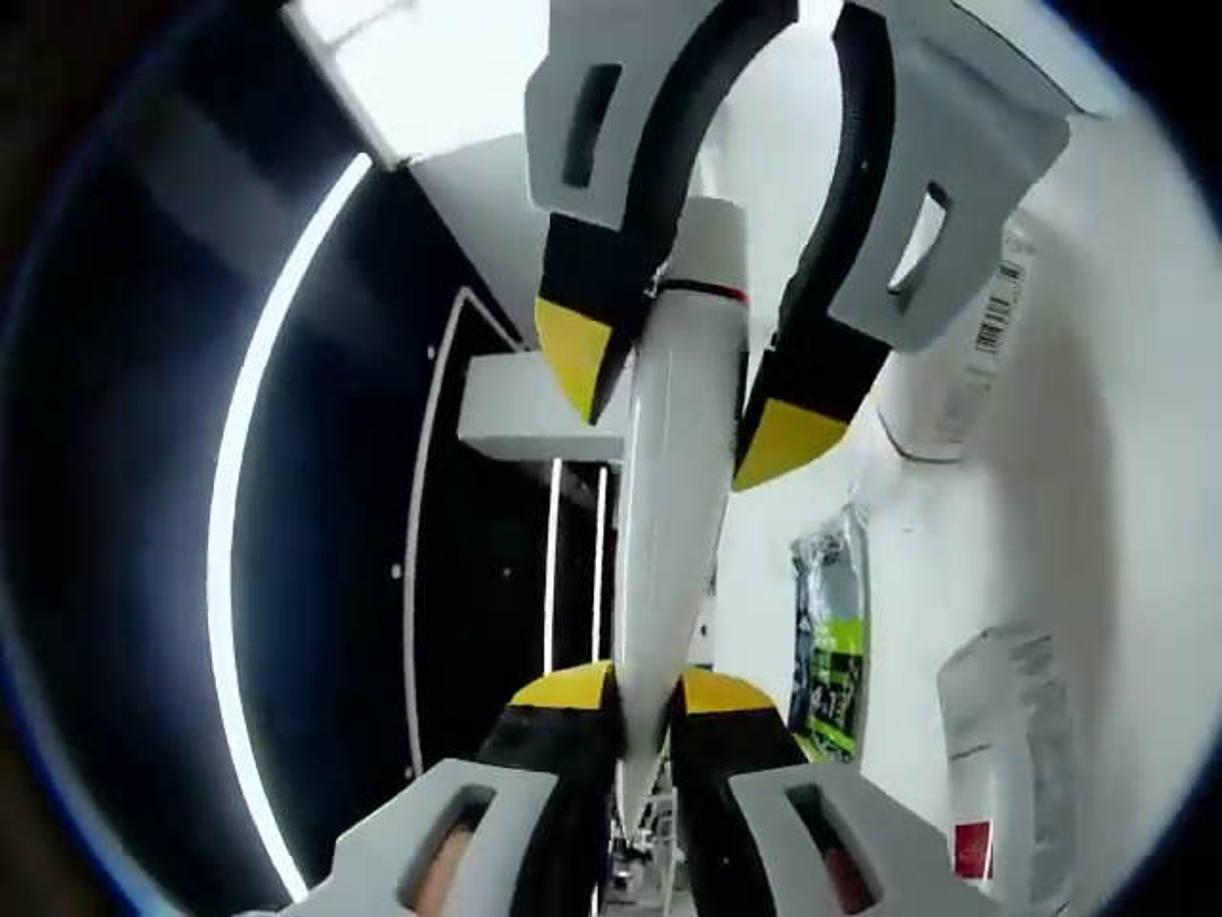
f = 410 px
Of the white squeeze tube at (x=690, y=367) and the green packet, which has the smaller depth?
a) the green packet
b) the white squeeze tube
b) the white squeeze tube
Does a 0.013 metres opening suffice to grasp the white squeeze tube at (x=690, y=367) across its width?
a) No
b) Yes
a) No
Measure the straight-line distance from the white squeeze tube at (x=690, y=367) to the green packet at (x=829, y=558).
a) 0.20 metres
b) 0.69 metres
c) 0.37 metres
a) 0.20 metres
